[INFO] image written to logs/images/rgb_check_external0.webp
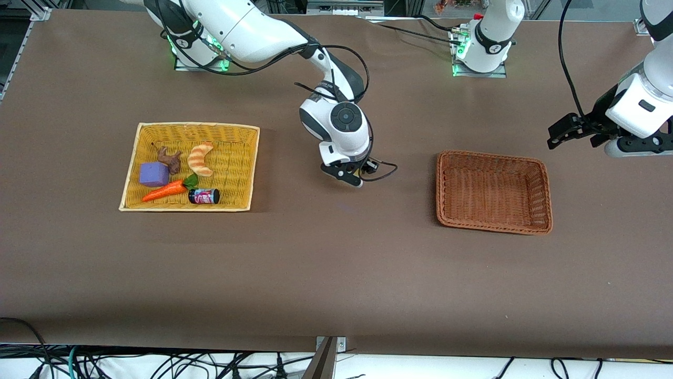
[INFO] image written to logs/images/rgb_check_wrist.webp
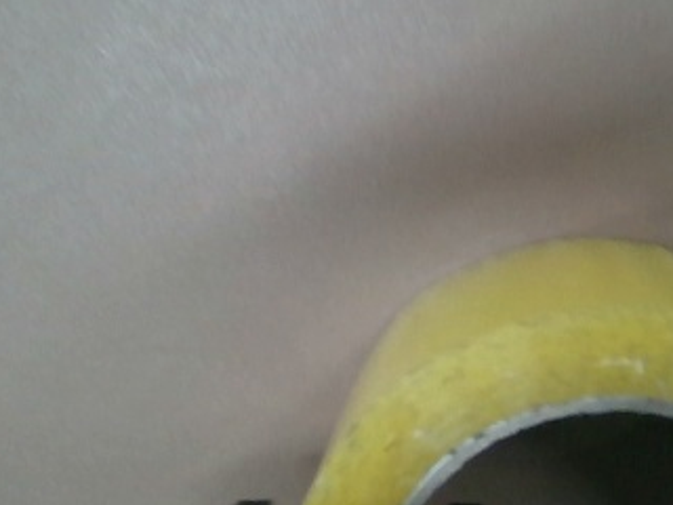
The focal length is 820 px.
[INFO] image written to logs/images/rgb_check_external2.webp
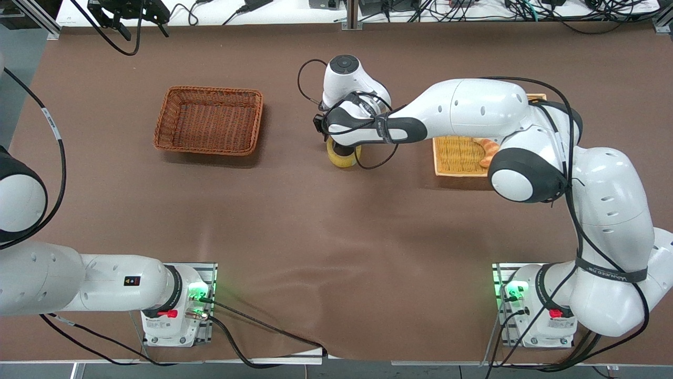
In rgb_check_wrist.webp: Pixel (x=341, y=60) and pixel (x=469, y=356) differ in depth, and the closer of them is pixel (x=469, y=356).
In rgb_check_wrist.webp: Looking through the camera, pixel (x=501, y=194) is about 172 mm away.
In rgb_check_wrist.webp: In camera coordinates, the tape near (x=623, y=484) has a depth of 181 mm.
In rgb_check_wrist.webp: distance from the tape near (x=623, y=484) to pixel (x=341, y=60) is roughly 114 mm
